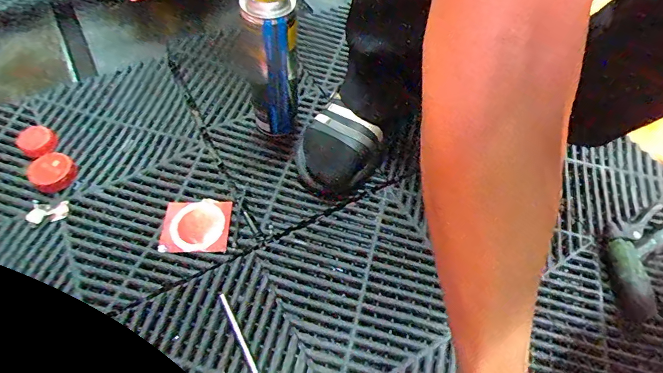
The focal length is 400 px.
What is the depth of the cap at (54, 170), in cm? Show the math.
Opposite edges: (26, 172), (77, 172)
True span ~ 6.9 cm
Apparent span = 77 - 26 = 51 px
Depth = focal length * true span / apparent span = 400 * 6.9 / 51 = 54.1 cm
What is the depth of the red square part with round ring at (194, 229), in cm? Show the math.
Opposite edges: (162, 225), (229, 225)
True span ~ 8.8 cm
Apparent span = 229 - 162 = 67 px
Depth = focal length * true span / apparent span = 400 * 8.8 / 67 = 52.5 cm
